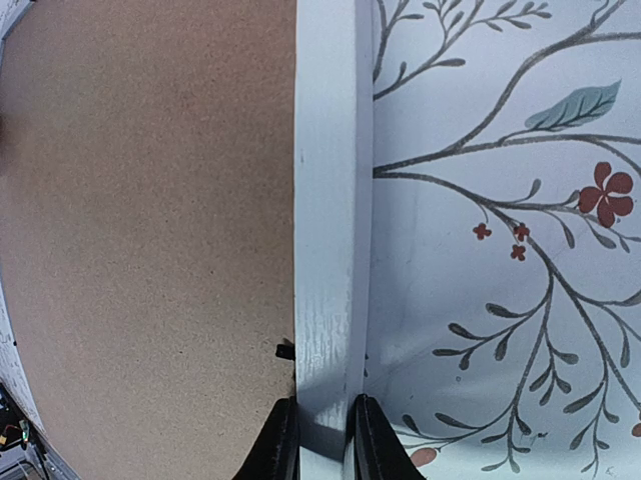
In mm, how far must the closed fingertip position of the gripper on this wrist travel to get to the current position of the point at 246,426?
36

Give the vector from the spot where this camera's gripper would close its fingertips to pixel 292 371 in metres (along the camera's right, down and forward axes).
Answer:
(-0.010, -0.013, 0.003)

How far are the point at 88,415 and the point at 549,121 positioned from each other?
10.39 inches

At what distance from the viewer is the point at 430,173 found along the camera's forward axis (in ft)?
0.262

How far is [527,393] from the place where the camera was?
0.076 meters

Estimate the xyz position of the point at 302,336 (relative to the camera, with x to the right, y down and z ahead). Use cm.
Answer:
(-0.5, 2.4, 8.1)

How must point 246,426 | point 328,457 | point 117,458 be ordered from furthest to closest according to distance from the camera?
point 117,458 > point 246,426 > point 328,457

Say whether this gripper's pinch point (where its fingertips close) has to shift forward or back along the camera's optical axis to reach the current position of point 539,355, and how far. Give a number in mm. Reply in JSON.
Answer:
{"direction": "back", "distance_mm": 19}

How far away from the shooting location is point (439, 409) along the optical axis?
88mm

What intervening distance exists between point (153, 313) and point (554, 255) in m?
0.130

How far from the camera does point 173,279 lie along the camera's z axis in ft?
0.353

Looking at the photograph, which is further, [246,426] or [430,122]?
[246,426]

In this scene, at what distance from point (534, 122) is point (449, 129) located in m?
0.022

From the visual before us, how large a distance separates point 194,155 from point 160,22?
5.5cm

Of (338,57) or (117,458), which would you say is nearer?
(338,57)

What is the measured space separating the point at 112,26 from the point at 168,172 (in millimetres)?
77

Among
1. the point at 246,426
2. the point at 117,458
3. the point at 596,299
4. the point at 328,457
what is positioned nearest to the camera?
the point at 596,299

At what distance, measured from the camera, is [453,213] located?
3.12 inches

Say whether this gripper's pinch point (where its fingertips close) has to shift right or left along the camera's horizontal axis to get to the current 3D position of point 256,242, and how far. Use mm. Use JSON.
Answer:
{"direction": "left", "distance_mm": 19}

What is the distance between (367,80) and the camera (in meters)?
0.076

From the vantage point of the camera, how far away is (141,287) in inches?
4.53

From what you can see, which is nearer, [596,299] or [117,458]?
[596,299]

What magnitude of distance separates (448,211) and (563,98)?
4.2 centimetres

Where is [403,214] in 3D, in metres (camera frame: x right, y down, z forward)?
(0.020, -0.006, 0.084)

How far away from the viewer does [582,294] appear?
6.8 cm

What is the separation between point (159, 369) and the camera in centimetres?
12.0

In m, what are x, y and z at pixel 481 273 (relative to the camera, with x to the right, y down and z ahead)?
(0.039, 0.009, 0.078)
